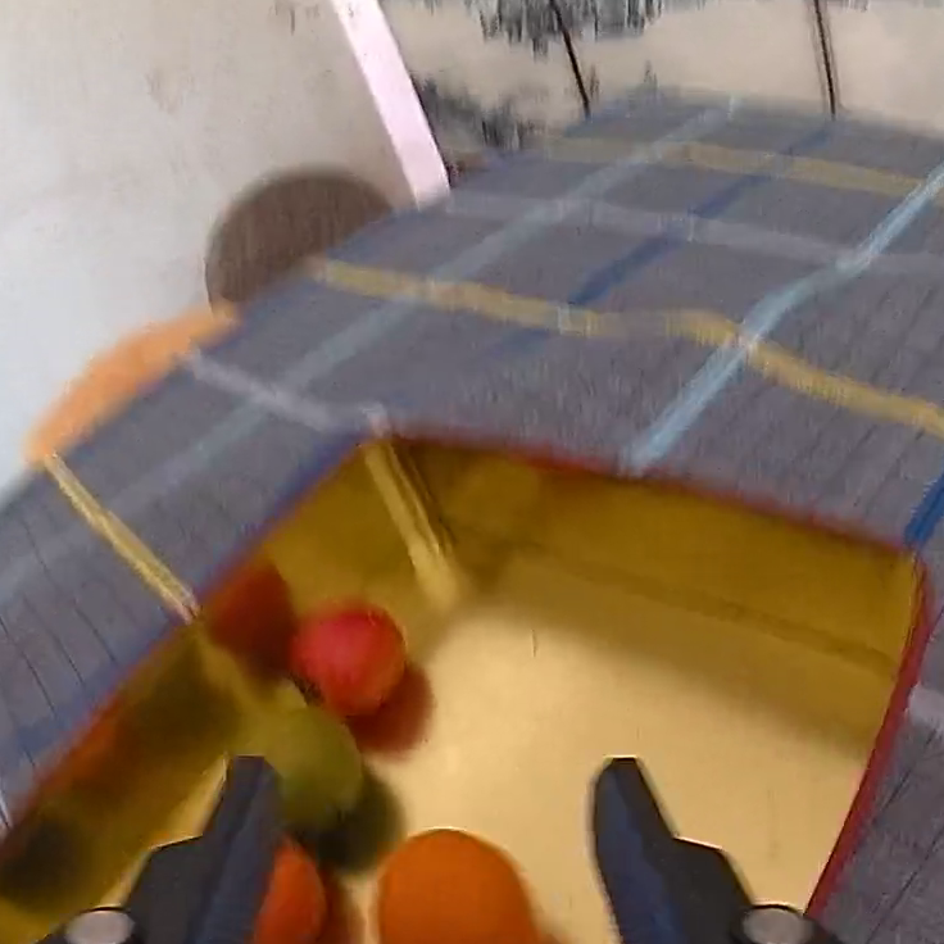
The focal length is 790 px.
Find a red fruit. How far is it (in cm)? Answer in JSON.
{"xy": [349, 654], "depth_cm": 21.9}
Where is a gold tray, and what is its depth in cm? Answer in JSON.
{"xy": [584, 620], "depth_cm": 22.9}
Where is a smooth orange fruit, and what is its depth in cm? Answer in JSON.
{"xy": [293, 910], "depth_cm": 17.6}
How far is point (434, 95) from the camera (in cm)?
148.3
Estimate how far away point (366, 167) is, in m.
1.636
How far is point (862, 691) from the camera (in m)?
0.179
